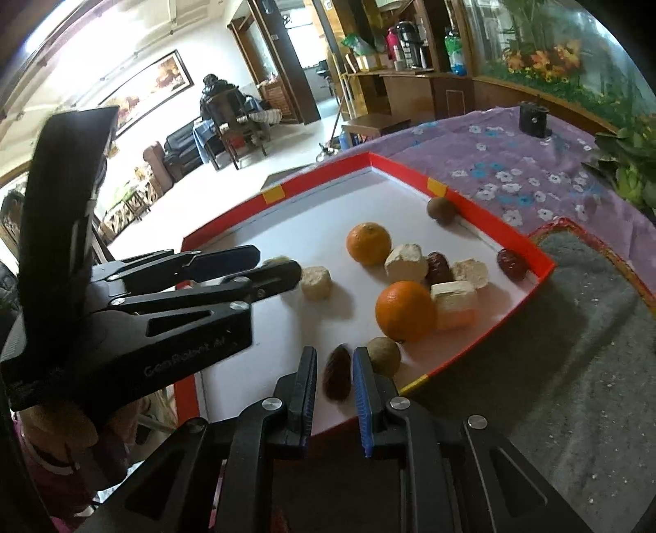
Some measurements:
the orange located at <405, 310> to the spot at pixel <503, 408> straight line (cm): 8.6
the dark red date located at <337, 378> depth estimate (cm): 13.7
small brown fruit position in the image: <383, 356>
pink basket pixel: No pink basket in this image
